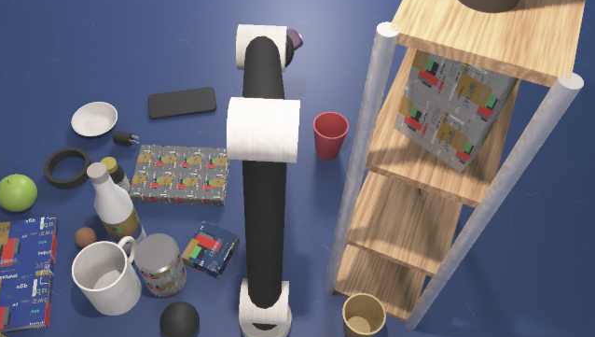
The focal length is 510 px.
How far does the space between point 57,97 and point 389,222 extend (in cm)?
84.1

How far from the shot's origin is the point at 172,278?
0.855 meters

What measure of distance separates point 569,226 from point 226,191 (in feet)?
2.220

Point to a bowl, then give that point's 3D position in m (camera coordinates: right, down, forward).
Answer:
(94,119), at (-0.458, -0.111, 1.135)

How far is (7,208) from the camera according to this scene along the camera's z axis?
3.137 feet

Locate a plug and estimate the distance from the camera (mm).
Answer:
(124, 138), 1076 mm

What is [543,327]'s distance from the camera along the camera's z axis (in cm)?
90.2

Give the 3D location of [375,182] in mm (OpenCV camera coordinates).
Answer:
(123, 23, 821)

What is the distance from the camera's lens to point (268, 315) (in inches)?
30.46

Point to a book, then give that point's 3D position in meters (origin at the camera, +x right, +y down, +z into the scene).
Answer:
(12, 273), at (-0.515, 0.191, 0.894)

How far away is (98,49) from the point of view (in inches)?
50.19

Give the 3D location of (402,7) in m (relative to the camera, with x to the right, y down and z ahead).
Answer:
(0.094, -0.145, 0.472)

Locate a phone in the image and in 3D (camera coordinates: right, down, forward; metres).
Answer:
[182, 103], at (-0.265, -0.150, 1.166)

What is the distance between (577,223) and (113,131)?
0.979 metres

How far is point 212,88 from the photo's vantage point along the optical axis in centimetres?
119.7

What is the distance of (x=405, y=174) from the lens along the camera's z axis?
1.962 feet

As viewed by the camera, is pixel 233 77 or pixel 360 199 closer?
pixel 360 199

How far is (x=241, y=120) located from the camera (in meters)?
0.525

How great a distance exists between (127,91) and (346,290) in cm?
68.9
